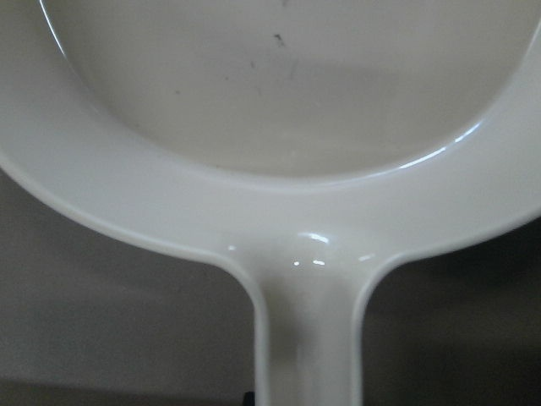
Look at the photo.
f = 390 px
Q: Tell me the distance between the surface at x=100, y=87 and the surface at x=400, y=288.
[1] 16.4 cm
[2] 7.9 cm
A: [1]
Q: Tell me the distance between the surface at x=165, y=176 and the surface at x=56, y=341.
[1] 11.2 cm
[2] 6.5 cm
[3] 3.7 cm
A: [1]
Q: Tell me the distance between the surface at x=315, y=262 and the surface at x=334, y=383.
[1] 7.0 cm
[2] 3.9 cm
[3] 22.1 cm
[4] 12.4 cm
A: [2]
